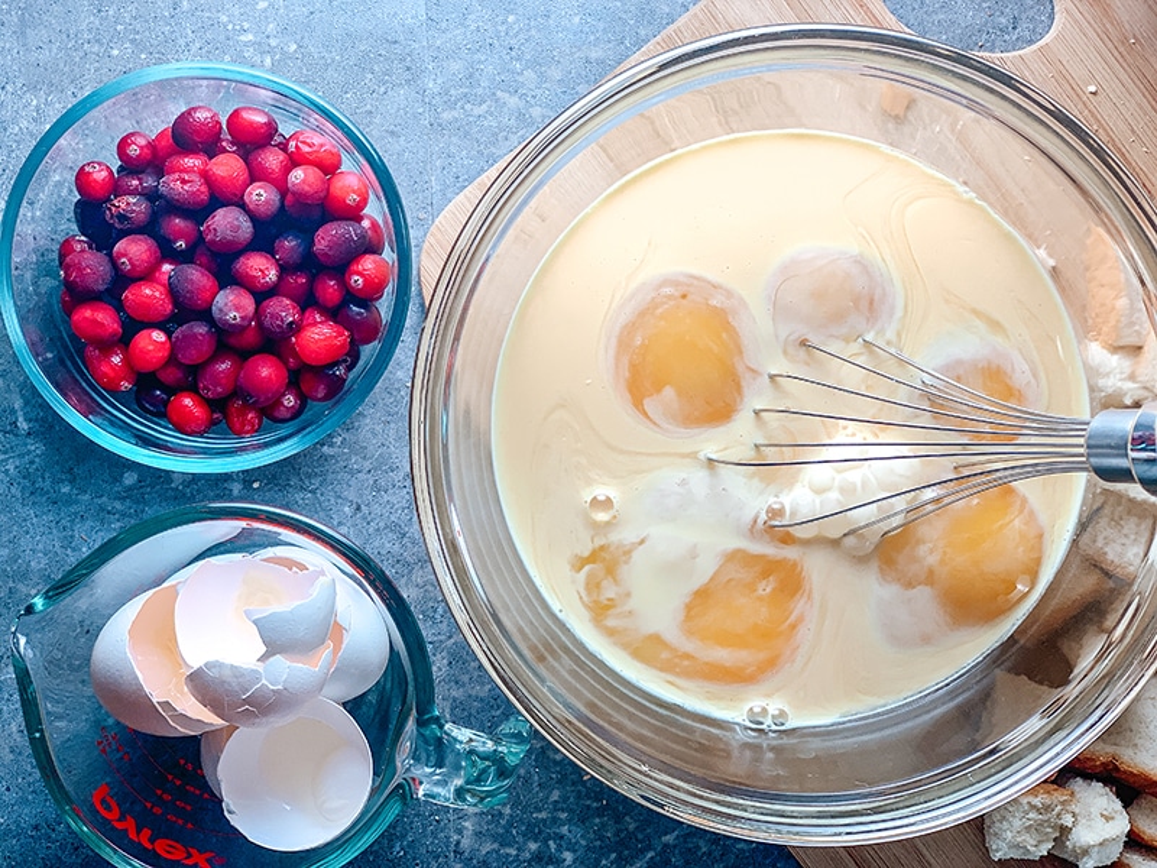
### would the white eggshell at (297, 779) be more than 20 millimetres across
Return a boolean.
true

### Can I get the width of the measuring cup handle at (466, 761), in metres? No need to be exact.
0.02 metres

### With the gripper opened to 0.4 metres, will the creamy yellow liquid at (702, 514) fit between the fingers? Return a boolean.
true

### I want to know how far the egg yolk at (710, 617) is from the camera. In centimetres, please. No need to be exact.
52 centimetres

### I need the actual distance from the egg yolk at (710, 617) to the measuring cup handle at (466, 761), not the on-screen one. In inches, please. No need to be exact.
3 inches

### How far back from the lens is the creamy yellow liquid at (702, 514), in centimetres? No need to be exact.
52 centimetres

